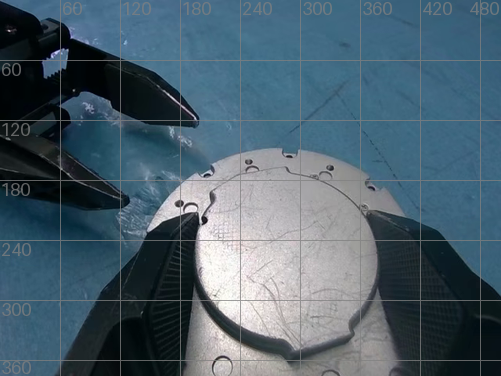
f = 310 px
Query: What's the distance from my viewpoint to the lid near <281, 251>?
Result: About 96mm.
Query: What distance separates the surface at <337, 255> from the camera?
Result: It's roughly 94mm from the lens.
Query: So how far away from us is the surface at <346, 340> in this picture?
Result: It's 82mm away.
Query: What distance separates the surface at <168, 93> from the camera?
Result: Maybe 152mm.
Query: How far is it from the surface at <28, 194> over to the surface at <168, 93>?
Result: Best guess: 76mm.
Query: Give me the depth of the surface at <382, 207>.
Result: The camera is 110mm from the surface at <382, 207>.
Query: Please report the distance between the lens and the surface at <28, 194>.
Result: About 117mm from the camera.
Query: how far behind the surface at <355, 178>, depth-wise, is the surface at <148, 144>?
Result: Depth difference is 64mm.
